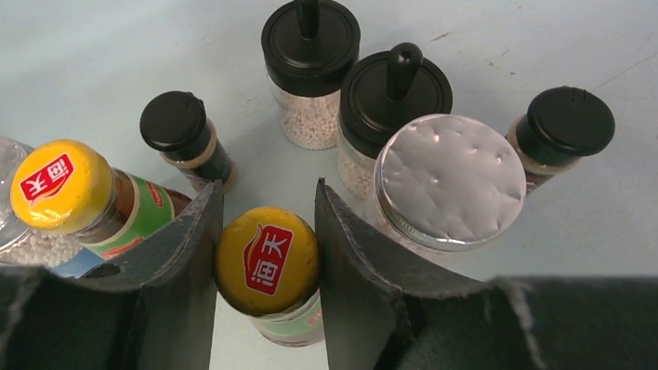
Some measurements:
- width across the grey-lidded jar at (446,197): 57 millimetres
